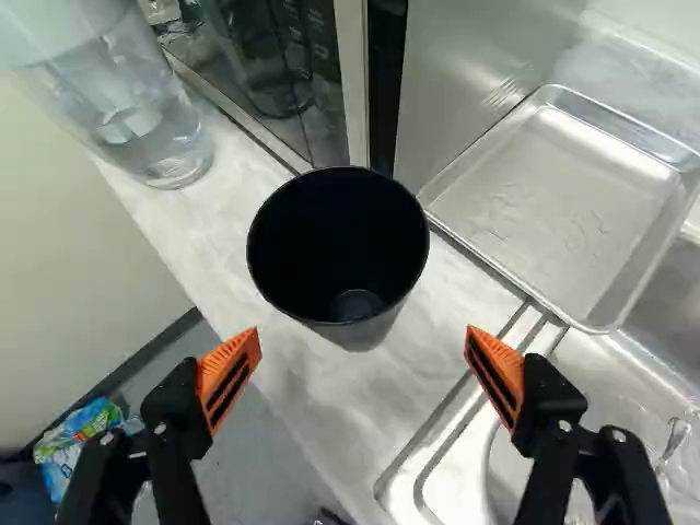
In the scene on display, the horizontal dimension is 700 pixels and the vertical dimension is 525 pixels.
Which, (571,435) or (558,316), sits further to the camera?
(558,316)

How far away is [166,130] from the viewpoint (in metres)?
0.293

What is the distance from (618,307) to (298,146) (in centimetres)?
34.7

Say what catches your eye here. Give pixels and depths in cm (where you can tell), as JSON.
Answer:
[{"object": "black cup", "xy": [359, 327]}, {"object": "metal tray", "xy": [559, 208], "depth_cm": 30.8}, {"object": "counter", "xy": [300, 399], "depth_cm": 24.4}]

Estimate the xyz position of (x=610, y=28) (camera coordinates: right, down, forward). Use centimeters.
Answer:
(32.1, -31.2, 30.8)

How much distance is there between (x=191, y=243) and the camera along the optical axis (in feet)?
1.047

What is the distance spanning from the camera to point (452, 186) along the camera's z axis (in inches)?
12.95

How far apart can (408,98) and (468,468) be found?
0.289m

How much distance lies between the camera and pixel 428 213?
29.2 centimetres

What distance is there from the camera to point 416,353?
25.1 centimetres

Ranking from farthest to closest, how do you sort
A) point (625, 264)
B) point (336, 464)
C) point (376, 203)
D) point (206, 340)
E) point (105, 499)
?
point (206, 340) → point (625, 264) → point (336, 464) → point (376, 203) → point (105, 499)

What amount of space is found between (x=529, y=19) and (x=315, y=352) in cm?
35.8

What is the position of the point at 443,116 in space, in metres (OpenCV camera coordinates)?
(0.073, -0.136, 0.223)

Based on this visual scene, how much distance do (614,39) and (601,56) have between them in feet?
0.066

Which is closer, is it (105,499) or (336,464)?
(105,499)

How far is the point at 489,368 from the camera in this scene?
14.5cm

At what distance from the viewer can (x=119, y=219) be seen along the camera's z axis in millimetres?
716

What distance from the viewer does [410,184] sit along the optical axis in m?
0.266
